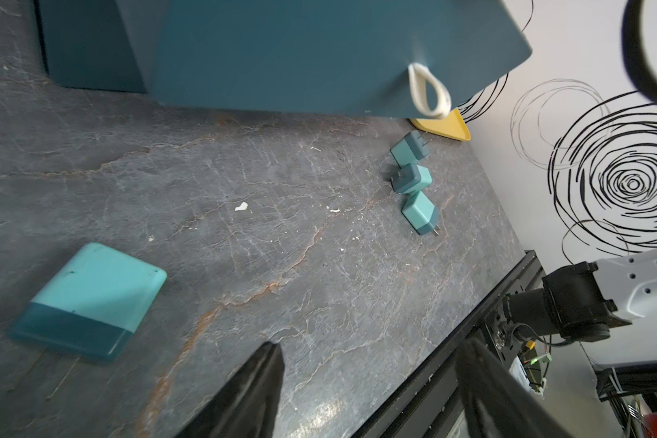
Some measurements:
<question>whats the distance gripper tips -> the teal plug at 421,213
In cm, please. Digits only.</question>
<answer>28</answer>
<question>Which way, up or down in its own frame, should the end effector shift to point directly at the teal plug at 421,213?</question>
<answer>down</answer>
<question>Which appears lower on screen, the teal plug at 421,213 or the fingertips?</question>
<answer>the fingertips</answer>
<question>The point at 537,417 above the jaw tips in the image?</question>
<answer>no</answer>
